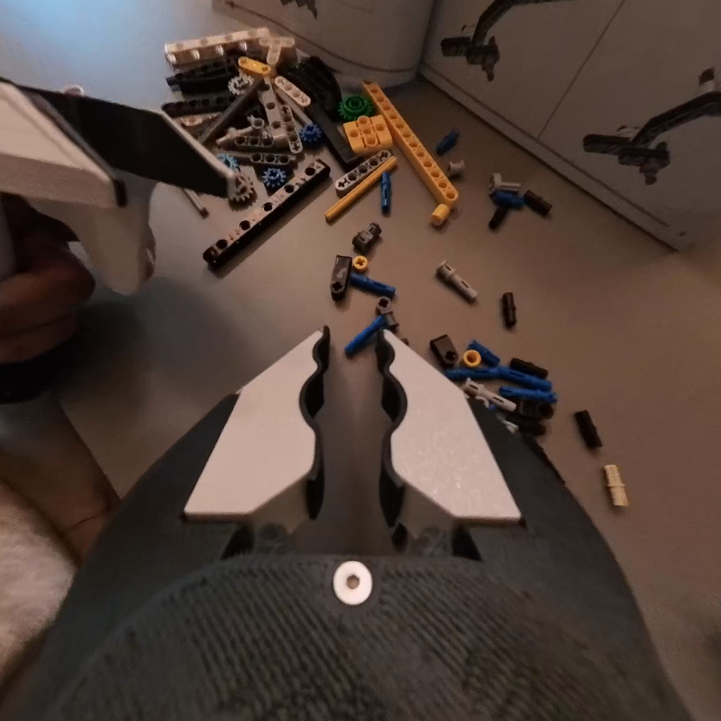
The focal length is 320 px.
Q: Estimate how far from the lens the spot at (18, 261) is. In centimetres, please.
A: 12.6 centimetres.
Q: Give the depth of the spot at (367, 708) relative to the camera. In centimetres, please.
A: 3.9 centimetres.
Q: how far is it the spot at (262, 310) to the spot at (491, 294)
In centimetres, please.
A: 11.7 centimetres.
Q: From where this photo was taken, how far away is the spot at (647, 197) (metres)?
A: 0.164 metres.
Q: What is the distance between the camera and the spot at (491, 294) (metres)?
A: 0.165 metres.
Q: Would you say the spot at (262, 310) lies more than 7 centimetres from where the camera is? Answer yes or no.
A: Yes.
